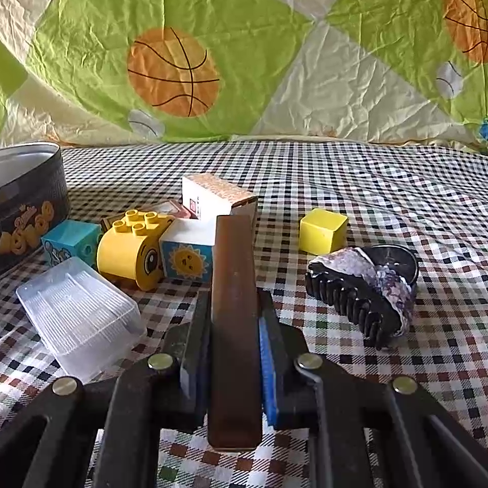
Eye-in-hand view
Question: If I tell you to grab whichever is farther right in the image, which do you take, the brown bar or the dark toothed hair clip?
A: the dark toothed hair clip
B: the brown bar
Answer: A

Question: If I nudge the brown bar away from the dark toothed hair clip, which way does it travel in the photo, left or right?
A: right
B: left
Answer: B

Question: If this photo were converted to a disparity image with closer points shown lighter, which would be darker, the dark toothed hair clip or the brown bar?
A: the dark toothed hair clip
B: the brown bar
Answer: A

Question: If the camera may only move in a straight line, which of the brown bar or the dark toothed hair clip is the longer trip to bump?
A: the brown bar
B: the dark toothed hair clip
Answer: B

